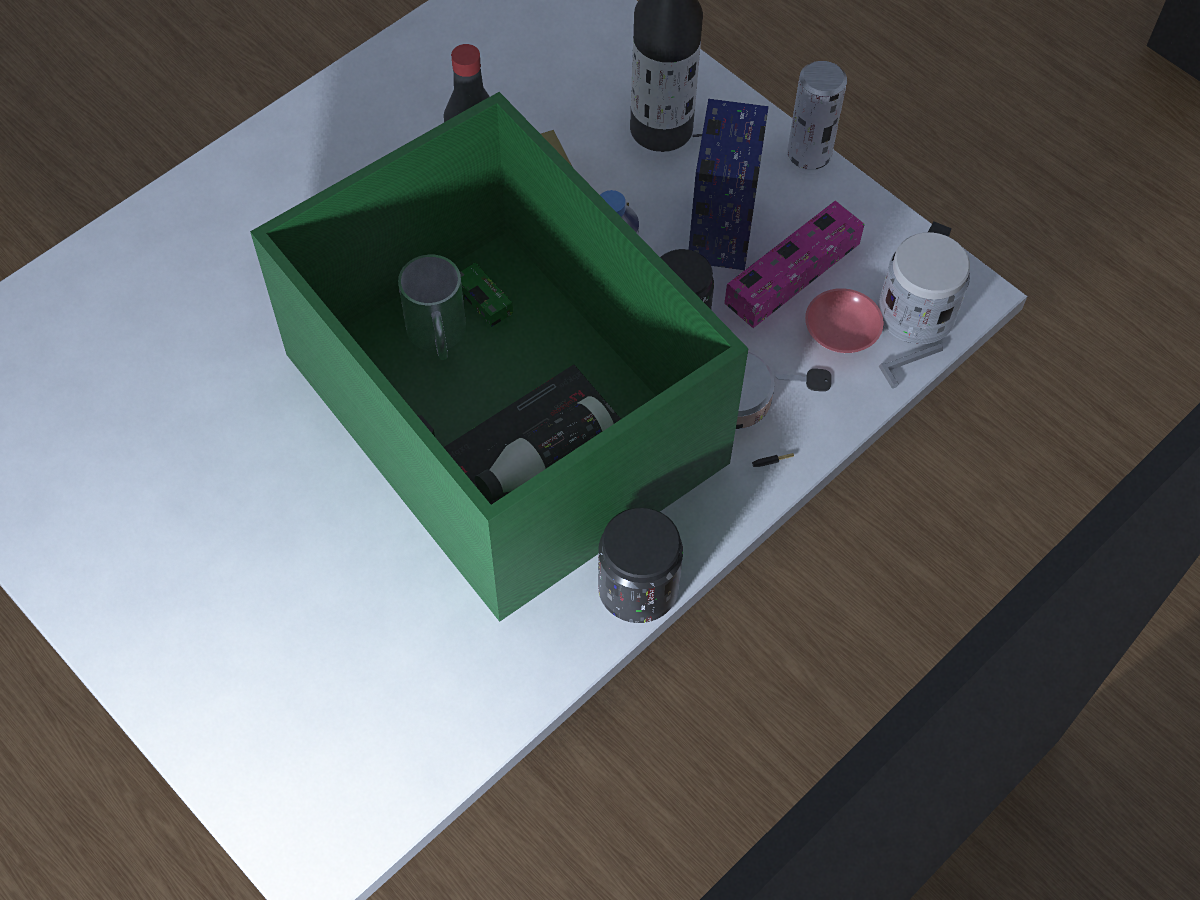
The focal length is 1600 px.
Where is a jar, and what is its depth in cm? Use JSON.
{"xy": [639, 565], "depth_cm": 151.3}
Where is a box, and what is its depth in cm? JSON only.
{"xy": [793, 264], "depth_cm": 177.3}
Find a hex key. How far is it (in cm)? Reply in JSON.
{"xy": [905, 361], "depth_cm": 174.8}
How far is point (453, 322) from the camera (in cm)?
172.2
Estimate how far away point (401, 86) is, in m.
1.95
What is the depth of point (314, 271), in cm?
165.7
